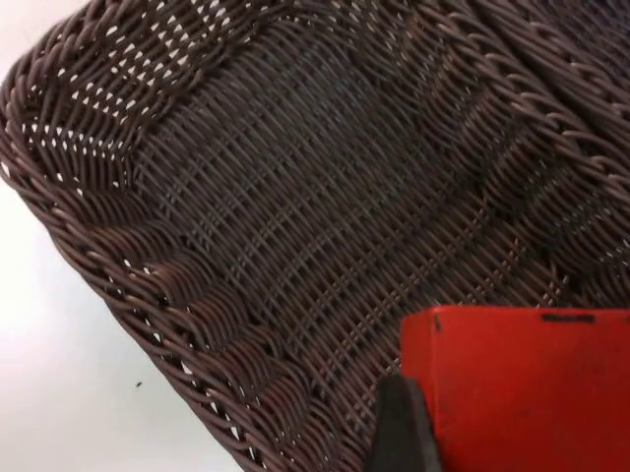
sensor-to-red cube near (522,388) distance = 0.098 meters
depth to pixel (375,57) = 0.295 meters
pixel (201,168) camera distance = 0.297 meters
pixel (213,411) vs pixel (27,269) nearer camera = pixel (213,411)
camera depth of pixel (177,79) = 0.298 meters
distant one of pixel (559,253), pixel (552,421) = pixel (559,253)
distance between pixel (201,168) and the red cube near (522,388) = 0.227 meters
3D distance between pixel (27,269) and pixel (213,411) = 0.136 meters
